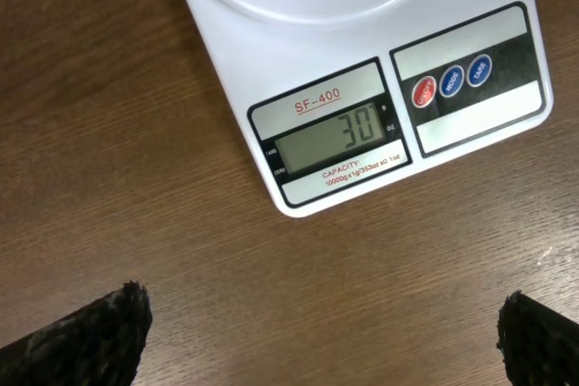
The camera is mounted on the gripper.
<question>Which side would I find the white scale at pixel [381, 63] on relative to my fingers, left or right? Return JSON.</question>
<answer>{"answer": "right"}</answer>
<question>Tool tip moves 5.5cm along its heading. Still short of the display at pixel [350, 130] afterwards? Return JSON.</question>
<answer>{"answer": true}</answer>
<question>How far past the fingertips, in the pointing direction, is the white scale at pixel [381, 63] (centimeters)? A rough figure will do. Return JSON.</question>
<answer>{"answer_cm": 11}</answer>
